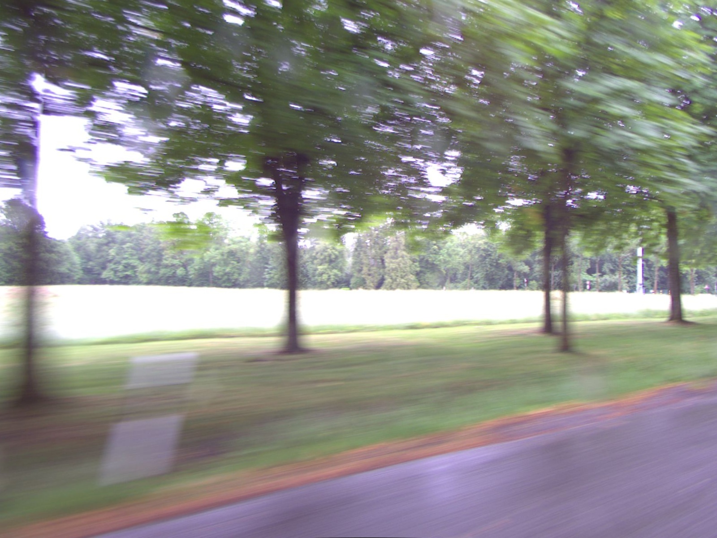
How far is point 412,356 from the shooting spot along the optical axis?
9.62 meters

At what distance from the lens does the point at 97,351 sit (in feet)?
38.5

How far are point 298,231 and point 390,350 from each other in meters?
4.01

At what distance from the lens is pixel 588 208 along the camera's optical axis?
18.9m

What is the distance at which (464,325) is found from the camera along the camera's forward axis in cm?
1961

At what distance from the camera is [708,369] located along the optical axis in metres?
7.57

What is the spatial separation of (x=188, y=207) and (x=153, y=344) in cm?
411

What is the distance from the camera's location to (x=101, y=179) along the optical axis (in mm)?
11573

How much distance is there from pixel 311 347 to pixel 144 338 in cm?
694

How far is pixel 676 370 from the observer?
7.48m

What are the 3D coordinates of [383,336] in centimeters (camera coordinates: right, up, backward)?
(88, -226, -1534)

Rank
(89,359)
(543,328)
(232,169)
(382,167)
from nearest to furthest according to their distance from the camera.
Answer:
1. (382,167)
2. (89,359)
3. (232,169)
4. (543,328)

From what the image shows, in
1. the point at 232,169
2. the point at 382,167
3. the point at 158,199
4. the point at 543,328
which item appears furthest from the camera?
the point at 543,328

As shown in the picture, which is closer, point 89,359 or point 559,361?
point 559,361

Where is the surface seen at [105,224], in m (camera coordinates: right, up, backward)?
(-6.94, 1.17, -12.31)

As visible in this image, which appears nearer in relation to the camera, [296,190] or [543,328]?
[296,190]

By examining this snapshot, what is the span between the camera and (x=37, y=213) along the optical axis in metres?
5.48

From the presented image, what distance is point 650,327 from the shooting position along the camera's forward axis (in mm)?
17876

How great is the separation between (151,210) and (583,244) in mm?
19404

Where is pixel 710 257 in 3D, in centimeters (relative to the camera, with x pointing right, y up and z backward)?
(2420, 80, -2975)

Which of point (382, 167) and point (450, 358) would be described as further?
point (450, 358)

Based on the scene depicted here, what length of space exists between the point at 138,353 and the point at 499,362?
8.65m

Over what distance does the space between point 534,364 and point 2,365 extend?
11497mm
